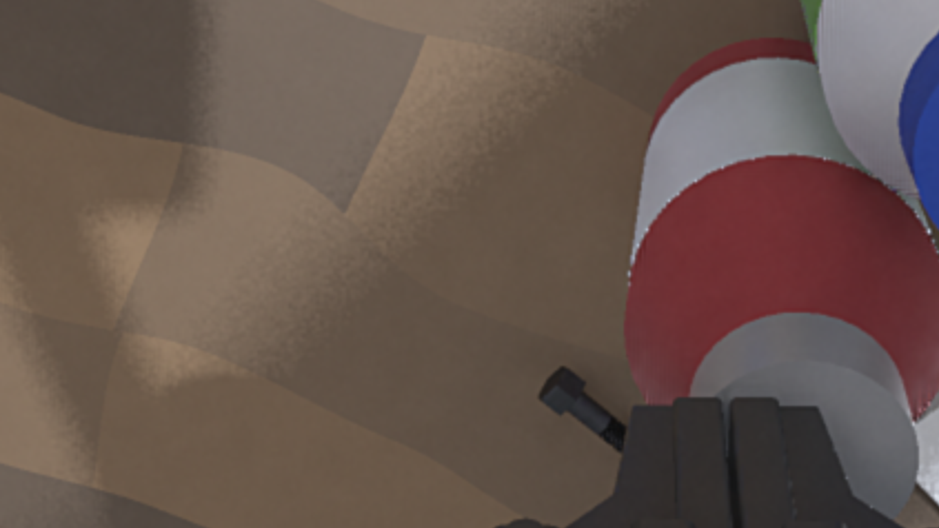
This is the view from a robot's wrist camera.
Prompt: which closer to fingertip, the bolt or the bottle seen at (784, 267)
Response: The bottle

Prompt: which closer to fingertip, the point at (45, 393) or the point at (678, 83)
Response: The point at (678, 83)

